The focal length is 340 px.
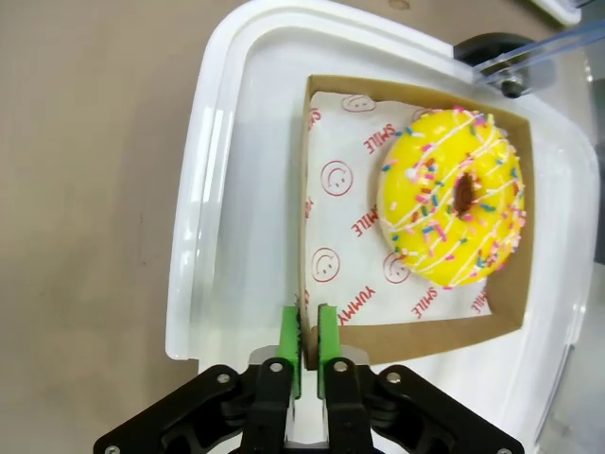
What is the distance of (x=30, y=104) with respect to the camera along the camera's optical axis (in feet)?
0.438

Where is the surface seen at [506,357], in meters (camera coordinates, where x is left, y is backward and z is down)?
(-0.152, -0.213, 0.092)

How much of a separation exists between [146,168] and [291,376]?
0.119 meters

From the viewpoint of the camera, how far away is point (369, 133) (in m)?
0.168

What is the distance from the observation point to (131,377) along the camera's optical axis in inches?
6.17

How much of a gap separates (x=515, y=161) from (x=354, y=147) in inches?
3.61

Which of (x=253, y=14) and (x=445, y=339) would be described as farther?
(x=445, y=339)

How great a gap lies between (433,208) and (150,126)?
0.142 meters

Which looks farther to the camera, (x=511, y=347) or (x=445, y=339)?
(x=511, y=347)

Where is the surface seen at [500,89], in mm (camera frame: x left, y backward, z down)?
(-109, -155, -80)

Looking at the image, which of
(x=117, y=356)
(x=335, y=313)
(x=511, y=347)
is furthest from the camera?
(x=511, y=347)

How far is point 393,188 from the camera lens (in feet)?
0.501

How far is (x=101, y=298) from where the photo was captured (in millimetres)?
151

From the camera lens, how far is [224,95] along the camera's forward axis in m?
0.135

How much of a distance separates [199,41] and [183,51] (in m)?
0.010

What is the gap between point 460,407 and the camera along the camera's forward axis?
8.1 cm

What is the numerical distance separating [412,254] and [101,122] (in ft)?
0.552

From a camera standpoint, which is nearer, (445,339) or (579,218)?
(445,339)

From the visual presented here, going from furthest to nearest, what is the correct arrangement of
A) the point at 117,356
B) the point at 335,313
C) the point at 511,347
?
the point at 511,347, the point at 117,356, the point at 335,313

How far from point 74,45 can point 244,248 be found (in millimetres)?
149

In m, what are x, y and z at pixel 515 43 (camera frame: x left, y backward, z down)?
(-0.104, -0.125, -0.093)

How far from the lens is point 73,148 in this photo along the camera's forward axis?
143 millimetres

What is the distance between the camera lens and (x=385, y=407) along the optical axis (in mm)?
92
